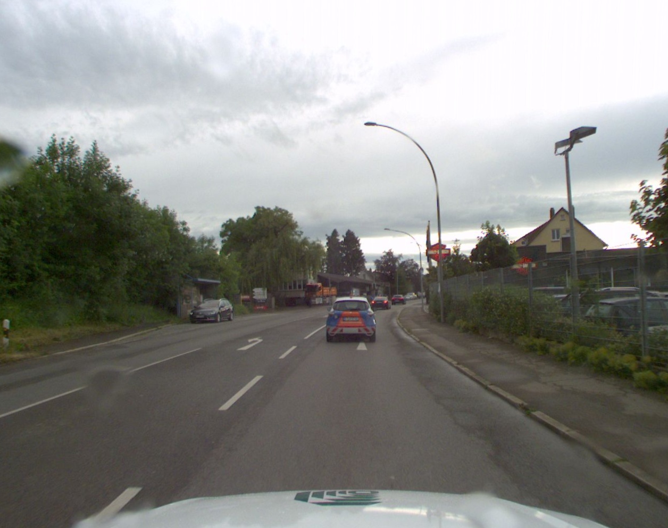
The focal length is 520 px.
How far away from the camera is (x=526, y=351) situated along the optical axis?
1200 cm

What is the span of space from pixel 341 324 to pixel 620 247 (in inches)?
376

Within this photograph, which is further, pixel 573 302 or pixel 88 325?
pixel 88 325

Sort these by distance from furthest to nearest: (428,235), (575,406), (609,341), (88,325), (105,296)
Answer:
(428,235) → (105,296) → (88,325) → (609,341) → (575,406)

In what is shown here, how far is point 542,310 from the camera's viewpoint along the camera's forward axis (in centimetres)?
1256

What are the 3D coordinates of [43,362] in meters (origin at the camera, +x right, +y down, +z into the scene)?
(-7.37, 2.48, 12.89)

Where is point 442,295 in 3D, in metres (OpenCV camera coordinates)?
(5.41, 1.59, 25.71)

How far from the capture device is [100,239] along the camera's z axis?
24.3m

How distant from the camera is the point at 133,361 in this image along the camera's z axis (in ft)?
41.5

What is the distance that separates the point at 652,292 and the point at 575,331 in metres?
2.77

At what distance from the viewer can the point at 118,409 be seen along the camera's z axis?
7003 millimetres

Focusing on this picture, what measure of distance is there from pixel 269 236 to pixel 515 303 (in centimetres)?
6258

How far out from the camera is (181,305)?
36472mm

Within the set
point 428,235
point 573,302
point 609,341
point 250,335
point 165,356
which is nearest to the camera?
point 609,341

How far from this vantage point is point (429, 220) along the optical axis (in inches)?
1908

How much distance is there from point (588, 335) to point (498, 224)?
17867 mm

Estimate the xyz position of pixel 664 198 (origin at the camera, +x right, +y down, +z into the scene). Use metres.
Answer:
(6.08, -1.16, 9.65)

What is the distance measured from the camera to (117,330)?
2413 centimetres

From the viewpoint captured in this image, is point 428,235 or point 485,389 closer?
point 485,389

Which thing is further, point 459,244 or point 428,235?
point 459,244

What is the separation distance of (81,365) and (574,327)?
1104 cm

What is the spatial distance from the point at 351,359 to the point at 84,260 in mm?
15678

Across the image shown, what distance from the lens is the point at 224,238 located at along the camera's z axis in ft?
255
